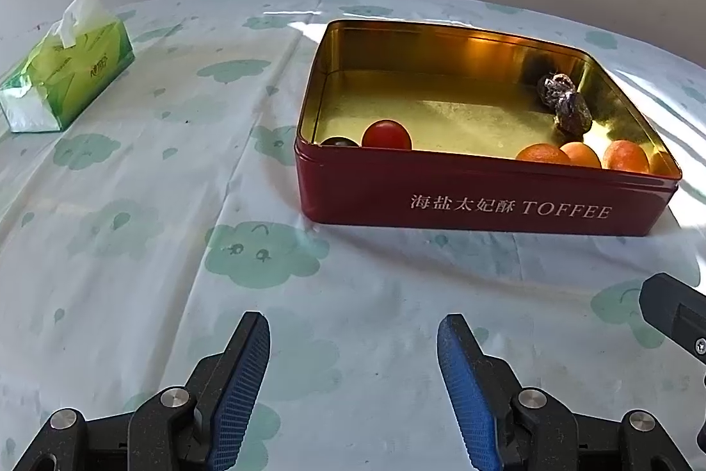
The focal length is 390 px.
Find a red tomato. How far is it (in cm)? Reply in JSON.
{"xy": [383, 132], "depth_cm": 22.7}
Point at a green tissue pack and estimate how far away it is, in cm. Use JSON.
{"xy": [84, 52], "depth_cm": 28.9}
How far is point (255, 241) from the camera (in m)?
0.20
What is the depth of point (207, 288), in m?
0.18
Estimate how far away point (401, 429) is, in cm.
14.2
